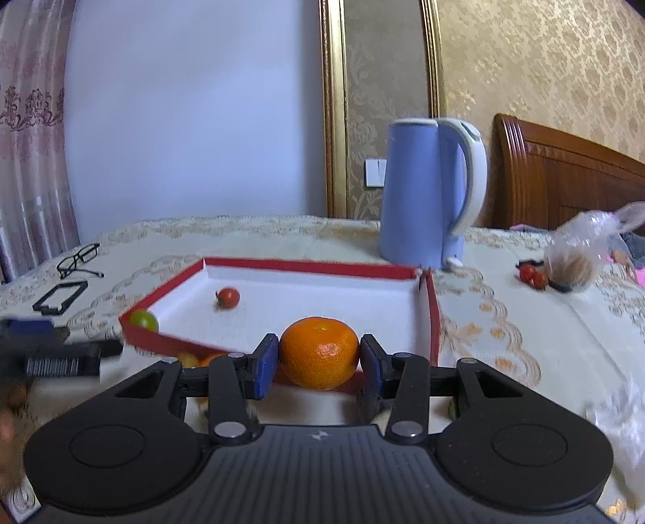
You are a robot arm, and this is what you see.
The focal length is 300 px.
Tell me the distance from the camera to point (299, 166).
~103.3 cm
Tell me the distance from the camera to point (236, 49).
~86.7 cm
Tell me the distance from the camera to point (263, 61).
~88.7 cm
Tell me the distance from the camera to point (381, 78).
~83.3 cm
Tell me the distance from the camera to point (225, 298).
~34.3 cm
